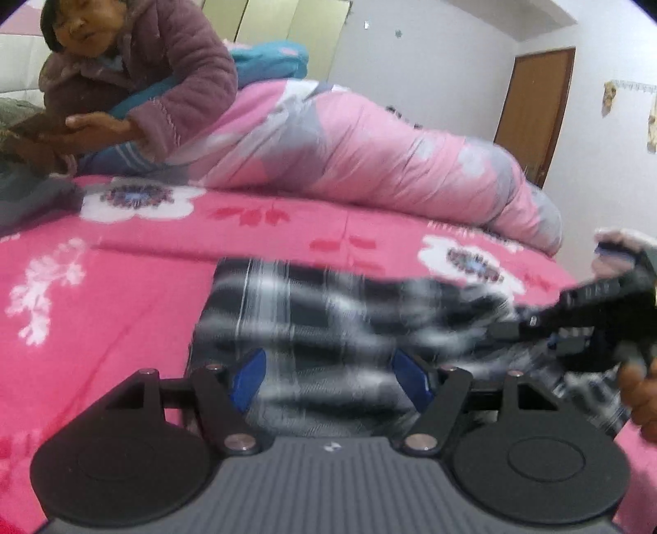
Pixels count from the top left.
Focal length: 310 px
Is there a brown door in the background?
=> Yes, there is a brown door in the background.
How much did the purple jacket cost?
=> Can't tell from the photo.
Let me know the depth of the pink floral bedspread seen at <122, 279>. Give it in centimeters. Round it. Number only.
=> 24
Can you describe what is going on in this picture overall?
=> A gripper is held over a bed with a pink flowered cover, where a dark plaid cloth is spread out. A person in a purple jacket sits on the far side near a rolled or bunched pink quilt, and another gripper with a hand on it comes in from the right. Behind them are pale walls, light green cupboard doors and a brown door.
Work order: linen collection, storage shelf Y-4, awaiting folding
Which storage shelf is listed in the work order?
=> The work order lists storage shelf Y-4.
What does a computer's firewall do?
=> It monitors network traffic and blocks connections that aren't allowed.
